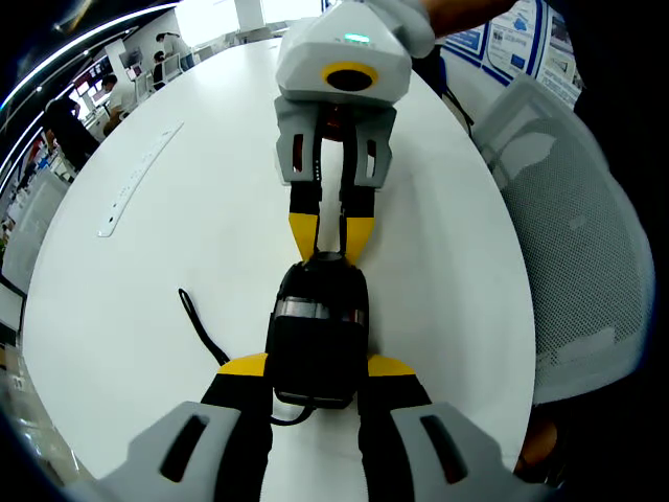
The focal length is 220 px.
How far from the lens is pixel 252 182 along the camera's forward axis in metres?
0.253

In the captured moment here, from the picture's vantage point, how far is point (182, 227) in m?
0.231

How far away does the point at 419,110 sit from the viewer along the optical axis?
1.096 feet

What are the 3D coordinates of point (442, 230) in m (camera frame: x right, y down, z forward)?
(0.127, -0.027, 0.212)

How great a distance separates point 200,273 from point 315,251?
4.89 inches

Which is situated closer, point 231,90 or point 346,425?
point 346,425

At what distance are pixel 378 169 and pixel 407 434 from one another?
0.159m

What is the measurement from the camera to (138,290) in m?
0.196

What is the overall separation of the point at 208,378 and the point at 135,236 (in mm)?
228

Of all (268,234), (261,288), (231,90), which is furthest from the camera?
(231,90)

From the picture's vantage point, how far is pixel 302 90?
99 millimetres

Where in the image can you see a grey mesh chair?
(564, 231)

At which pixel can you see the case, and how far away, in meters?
(316, 335), 0.089 meters

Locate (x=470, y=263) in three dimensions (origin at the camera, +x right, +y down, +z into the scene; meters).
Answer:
(0.153, 0.008, 0.194)

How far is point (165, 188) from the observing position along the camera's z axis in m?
0.268

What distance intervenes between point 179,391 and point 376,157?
0.268 m

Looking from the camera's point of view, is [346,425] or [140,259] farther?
[140,259]

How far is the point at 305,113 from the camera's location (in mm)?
137

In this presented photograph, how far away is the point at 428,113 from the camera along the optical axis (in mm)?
329
